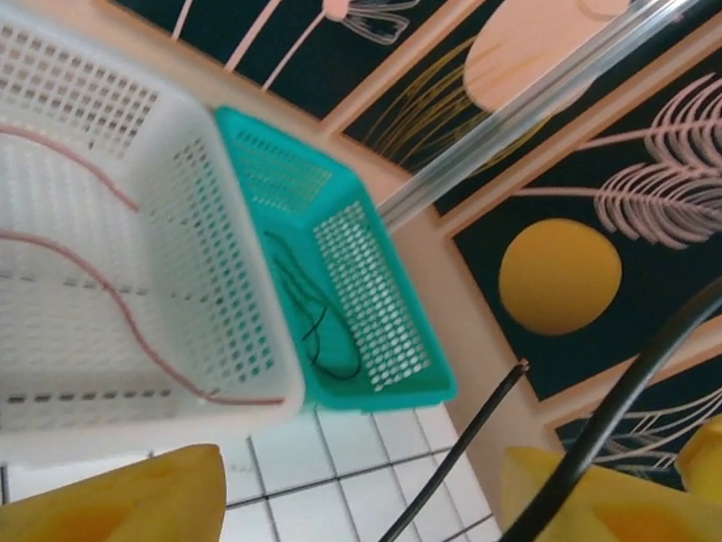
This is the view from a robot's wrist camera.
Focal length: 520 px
Input: Give me the depth of pixel (x=678, y=306). (in mm) Tell me briefly.
Output: Estimated at 695 mm.
Input: Please verify whether the lens is less than 1000 mm from pixel (x=437, y=42).
Output: Yes
Input: camera-to-pixel (x=392, y=232) minus camera-to-pixel (x=338, y=410) (mm)? Answer in a sentence.
Output: The gap is 561 mm.
Input: Compute the depth of pixel (x=209, y=315) in camera coordinates. (in mm) Tell me briefly.
Output: 448 mm from the camera.
Input: What is the depth value of pixel (x=658, y=524) (mm)? Tell me briefly.
Output: 71 mm, roughly.
Input: Tell me how far into the scene pixel (x=346, y=303) sits, measured from the camera. (in mm) Tell me briefly.
Output: Depth: 693 mm.
